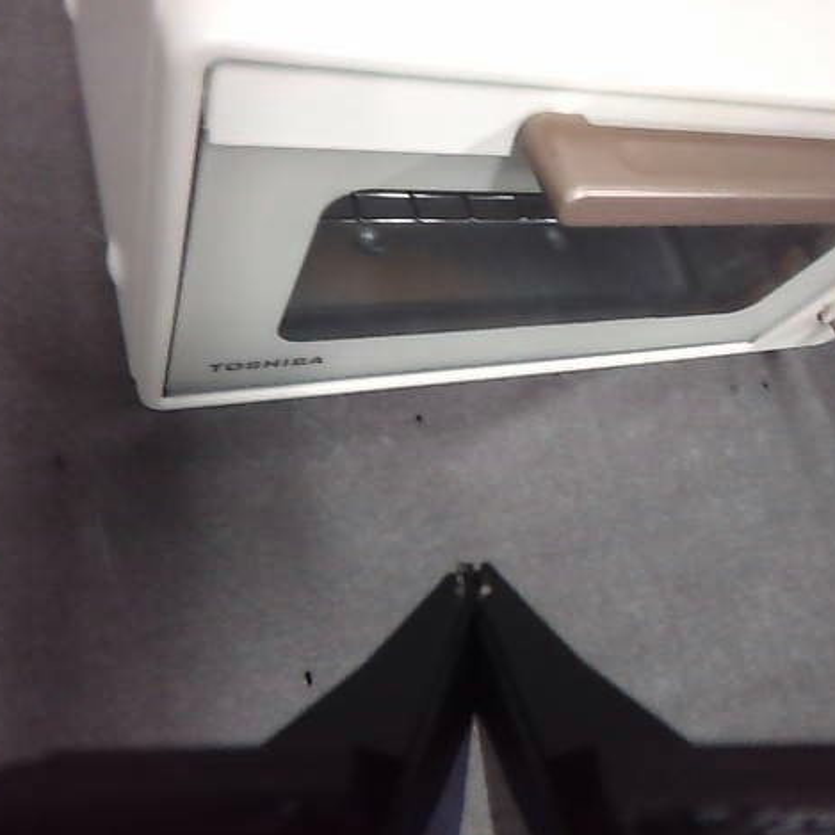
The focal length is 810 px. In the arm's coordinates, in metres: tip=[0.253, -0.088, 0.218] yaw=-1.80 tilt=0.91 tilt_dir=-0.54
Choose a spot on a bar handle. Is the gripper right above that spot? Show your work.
Bar handle: at (604, 177)
Spot straight below the gripper: (269, 765)
Offset right in the image ≈ 0.037 m
Offset up in the image ≈ 0.113 m
Image right, in the arm's axes = (cos(yaw), sin(yaw)) = (cos(-1.80), sin(-1.80)) = (-0.227, -0.974)
Image up, in the arm's axes = (-sin(yaw), cos(yaw)) = (0.974, -0.227)
Move = offset right × image right + offset up × image up = 0.037 × (-0.227, -0.974) + 0.113 × (0.974, -0.227) = (0.102, -0.062) m
Target = tip + move = (0.253, -0.088) + (0.102, -0.062) = (0.355, -0.150) m
Length of the move = √(0.102² + (-0.062)²) = 0.119 m
Lined up (within 0.02 m)? 0.119 ≥ 0.02, so no
